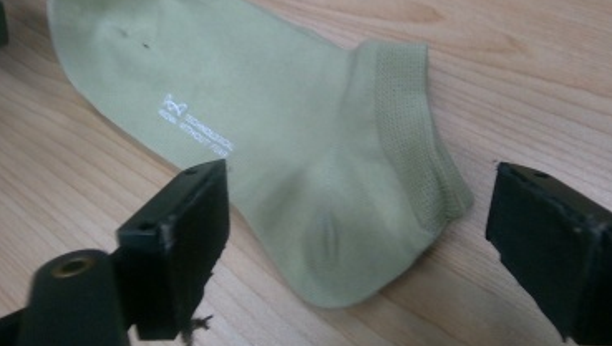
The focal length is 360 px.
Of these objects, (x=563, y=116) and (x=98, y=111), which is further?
(x=98, y=111)

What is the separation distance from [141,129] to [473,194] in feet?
0.462

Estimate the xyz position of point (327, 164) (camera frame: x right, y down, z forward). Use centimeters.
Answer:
(0.8, -0.3, 13.6)

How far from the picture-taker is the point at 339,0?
6.59 inches

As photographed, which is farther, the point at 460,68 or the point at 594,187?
the point at 460,68

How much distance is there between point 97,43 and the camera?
178mm

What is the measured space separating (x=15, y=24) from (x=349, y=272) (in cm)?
22.9

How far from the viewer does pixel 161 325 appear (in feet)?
0.228

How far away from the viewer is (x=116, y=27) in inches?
6.94

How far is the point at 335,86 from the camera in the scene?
0.144m

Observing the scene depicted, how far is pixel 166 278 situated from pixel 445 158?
0.092 meters

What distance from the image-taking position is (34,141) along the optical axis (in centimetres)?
17.9

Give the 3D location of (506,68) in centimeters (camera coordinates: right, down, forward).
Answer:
(8.2, -4.2, 14.1)

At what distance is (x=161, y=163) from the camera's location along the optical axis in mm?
160

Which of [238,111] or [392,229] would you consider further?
[238,111]

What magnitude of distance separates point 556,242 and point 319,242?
2.82 inches

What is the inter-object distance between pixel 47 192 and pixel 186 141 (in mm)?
72

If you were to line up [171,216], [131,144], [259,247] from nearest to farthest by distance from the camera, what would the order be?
1. [171,216]
2. [259,247]
3. [131,144]

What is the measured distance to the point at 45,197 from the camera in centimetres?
16.8

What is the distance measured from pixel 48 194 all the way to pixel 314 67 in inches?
5.21

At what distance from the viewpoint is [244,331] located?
0.433 ft

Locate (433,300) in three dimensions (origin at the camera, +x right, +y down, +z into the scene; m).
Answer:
(0.044, 0.044, 0.122)

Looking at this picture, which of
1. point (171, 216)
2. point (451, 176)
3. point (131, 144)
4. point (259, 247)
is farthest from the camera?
point (131, 144)
